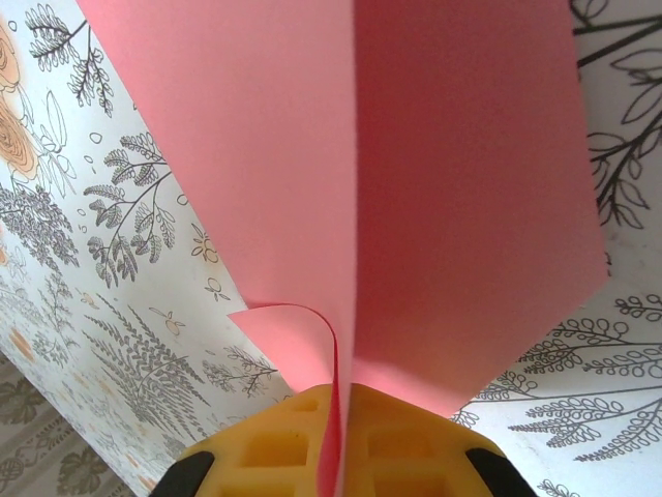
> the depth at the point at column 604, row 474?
Estimated at 8.5 centimetres.
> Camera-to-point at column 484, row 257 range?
Close to 7.1 centimetres.
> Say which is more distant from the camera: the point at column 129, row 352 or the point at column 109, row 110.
The point at column 129, row 352 is further away.
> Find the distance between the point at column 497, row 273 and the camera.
Maybe 7.2 centimetres.
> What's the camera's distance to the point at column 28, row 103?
13.5 centimetres, roughly.
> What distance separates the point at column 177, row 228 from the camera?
Approximately 12.5 centimetres.
